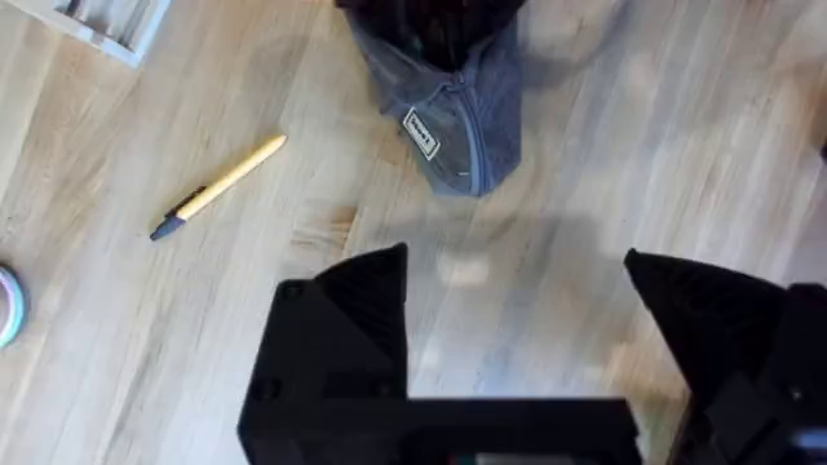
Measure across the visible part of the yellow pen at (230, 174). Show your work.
Physical size: about 14.5 cm
Edges: (150, 238), (280, 136)
Apparent size = sqrt((280 - 150)^2 + (238 - 136)^2) = 165 px
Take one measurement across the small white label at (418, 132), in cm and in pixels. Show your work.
Physical size: about 3.7 cm
Edges: (405, 115), (435, 154)
Apparent size = sqrt((435 - 405)^2 + (154 - 115)^2) = 49 px
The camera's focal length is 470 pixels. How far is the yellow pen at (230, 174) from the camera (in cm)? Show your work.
Depth = focal length * physical size / apparent size = 470 * 14.5 / 165 = 41.3 cm
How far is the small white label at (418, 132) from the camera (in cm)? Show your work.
Depth = focal length * physical size / apparent size = 470 * 3.7 / 49 = 35.5 cm
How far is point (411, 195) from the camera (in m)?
0.388
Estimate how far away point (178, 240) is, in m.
0.413
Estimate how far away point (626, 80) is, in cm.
37.3
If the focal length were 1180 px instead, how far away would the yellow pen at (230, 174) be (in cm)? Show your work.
Depth = focal length * physical size / apparent size = 1180 * 14.5 / 165 = 103.7 cm
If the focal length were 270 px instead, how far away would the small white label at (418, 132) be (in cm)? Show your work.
Depth = focal length * physical size / apparent size = 270 * 3.7 / 49 = 20.4 cm
